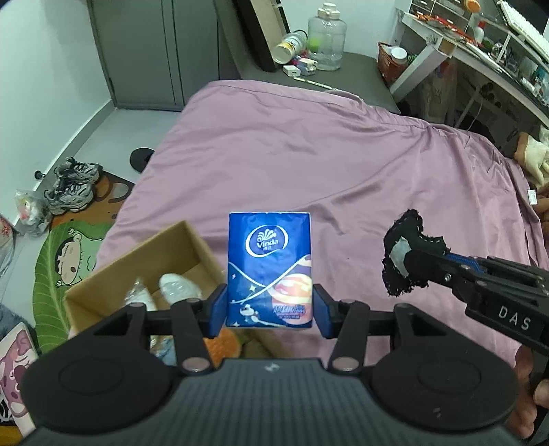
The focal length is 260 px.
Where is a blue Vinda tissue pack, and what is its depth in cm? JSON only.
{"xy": [270, 268], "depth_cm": 14.6}
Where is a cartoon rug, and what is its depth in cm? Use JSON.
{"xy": [68, 254], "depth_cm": 76.1}
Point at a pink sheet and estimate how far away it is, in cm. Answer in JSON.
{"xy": [308, 154], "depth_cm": 41.1}
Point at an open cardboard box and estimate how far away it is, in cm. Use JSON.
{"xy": [137, 274], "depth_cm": 24.2}
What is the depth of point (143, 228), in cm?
32.1
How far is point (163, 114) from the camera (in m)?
1.217
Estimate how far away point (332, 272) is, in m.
0.315
